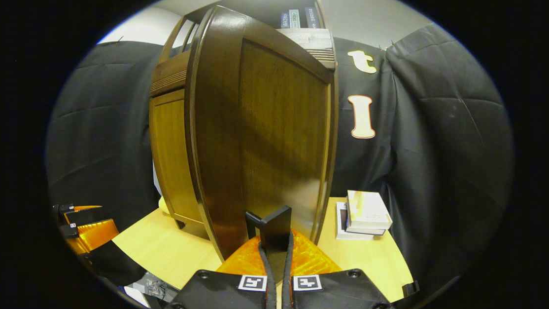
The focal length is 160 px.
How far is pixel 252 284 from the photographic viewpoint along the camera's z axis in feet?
0.150

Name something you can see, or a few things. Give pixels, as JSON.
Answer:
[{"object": "stacked books", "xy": [363, 215]}]

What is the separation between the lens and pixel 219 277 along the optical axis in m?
0.047

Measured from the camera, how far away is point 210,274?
1.89 inches

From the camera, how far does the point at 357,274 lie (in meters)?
0.046
